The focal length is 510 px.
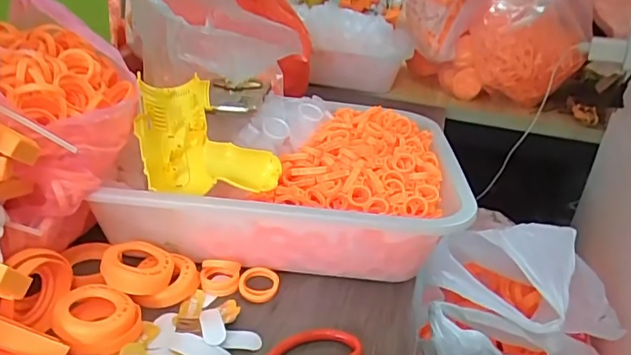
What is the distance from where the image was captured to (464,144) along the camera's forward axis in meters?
0.941

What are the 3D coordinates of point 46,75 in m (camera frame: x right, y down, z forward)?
(-0.230, -0.088, 0.438)

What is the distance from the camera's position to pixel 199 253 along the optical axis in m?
0.474

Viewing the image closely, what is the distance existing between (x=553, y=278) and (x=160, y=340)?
0.411 metres

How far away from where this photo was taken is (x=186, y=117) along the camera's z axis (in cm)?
50.9

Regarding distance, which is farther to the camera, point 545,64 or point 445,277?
point 545,64

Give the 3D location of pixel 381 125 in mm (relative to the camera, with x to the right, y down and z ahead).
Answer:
(73, -58, 566)

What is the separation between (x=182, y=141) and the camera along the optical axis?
1.637 ft

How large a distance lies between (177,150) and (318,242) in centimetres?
15.7

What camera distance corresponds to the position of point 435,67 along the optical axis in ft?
3.490

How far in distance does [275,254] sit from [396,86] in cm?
64.6

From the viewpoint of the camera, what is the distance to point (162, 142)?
48.9cm

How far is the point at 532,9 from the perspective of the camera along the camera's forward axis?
1.034m

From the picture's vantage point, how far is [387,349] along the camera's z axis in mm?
409

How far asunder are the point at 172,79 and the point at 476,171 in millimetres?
591

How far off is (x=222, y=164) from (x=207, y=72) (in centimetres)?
18.2

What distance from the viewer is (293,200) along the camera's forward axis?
1.640 ft

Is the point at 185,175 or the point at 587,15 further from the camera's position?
the point at 587,15

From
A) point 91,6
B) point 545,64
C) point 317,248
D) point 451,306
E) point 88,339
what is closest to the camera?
point 88,339

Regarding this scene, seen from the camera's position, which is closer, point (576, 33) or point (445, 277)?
point (445, 277)

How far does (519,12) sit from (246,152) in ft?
2.544

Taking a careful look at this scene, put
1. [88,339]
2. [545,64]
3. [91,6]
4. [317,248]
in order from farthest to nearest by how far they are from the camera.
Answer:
[545,64] → [91,6] → [317,248] → [88,339]

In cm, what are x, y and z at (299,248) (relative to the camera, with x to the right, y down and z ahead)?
(-1.4, 6.3, 45.9)
